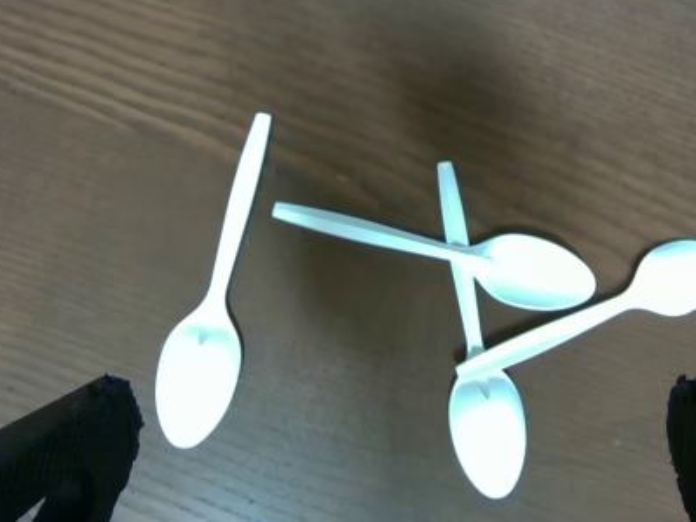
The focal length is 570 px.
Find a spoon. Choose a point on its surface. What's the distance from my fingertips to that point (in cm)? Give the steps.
Where the fingertips would meet: pixel (391, 409), depth: about 9.5 cm
Spoon: pixel (201, 355), depth: about 26.5 cm
Forward = object depth - fingertip depth = 26.5 - 9.5 = 17.0 cm
Right of the fingertips: about -9.1 cm
Down from the fingertips: about 3.5 cm
Distance = sqrt(forward^2 + right^2 + down^2) = sqrt(17.0^2 + (-9.1)^2 + 3.5^2) = 19.6 cm
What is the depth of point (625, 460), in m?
0.281
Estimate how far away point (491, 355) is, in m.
0.283
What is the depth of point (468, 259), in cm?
29.3
